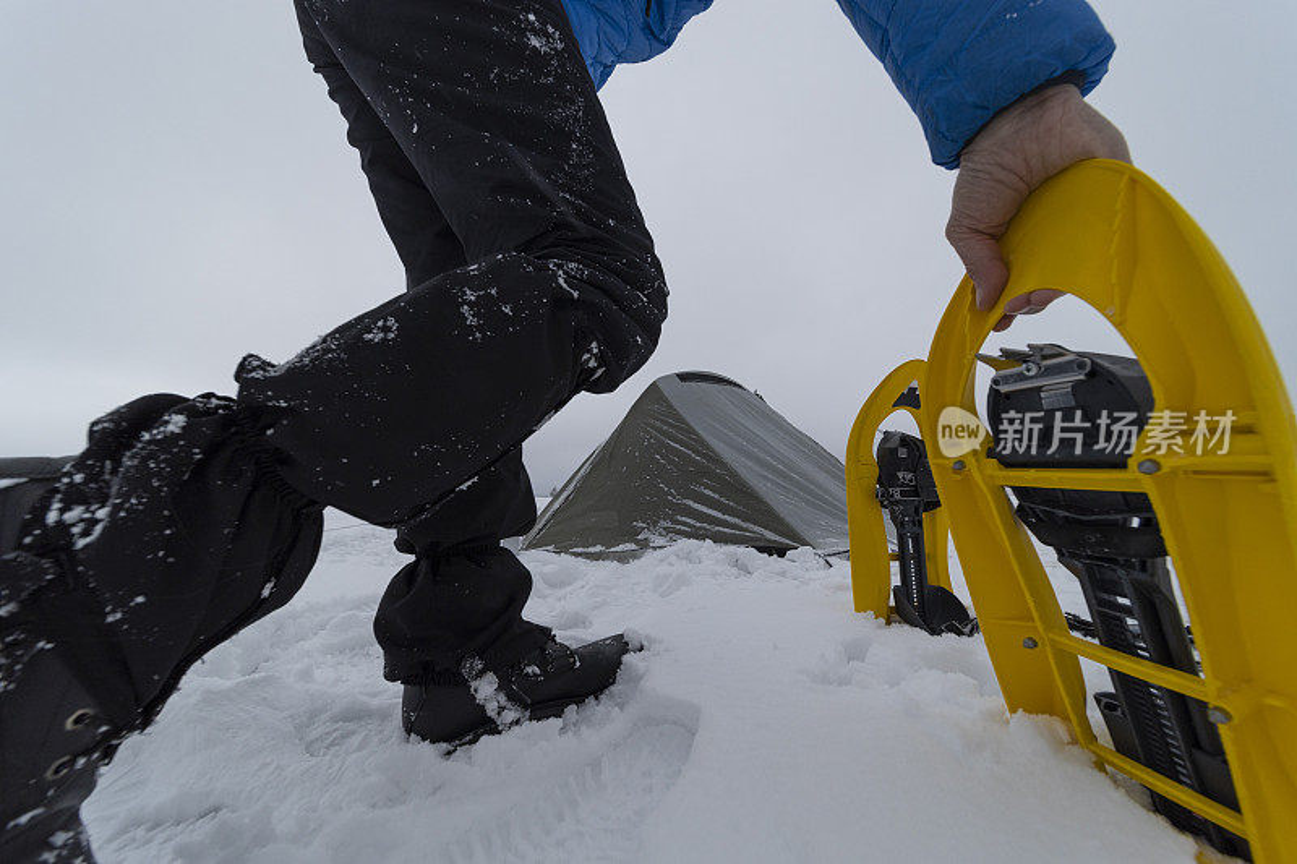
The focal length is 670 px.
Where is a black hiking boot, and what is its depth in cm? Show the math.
Location: (511, 691)
Opposite edges: (402, 725), (629, 649)
Size in pixels = √((629 − 402)² + (725 − 649)²) = 239 px
Real size ≈ 27.0 cm
Distance = focal length × real size / size in pixels = 670 × 27.0 / 239 = 75.7 cm
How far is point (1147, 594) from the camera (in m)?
0.537
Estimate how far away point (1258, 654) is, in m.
0.476
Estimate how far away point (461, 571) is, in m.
0.773
